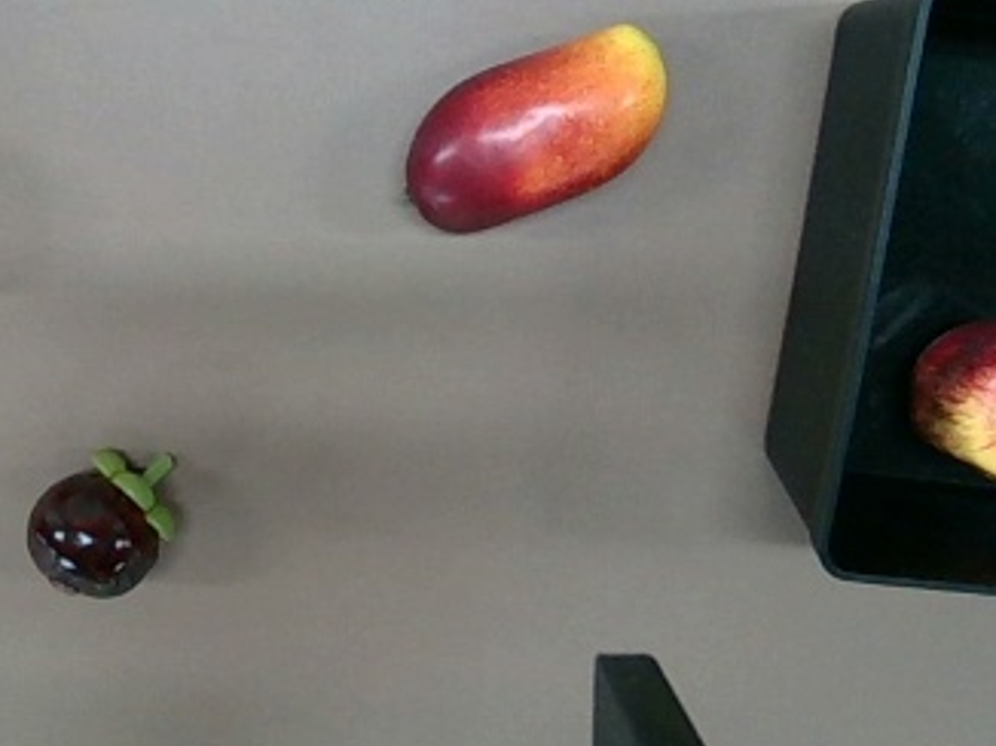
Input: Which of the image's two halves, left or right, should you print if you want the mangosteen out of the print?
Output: Right
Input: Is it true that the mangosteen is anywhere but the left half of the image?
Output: No
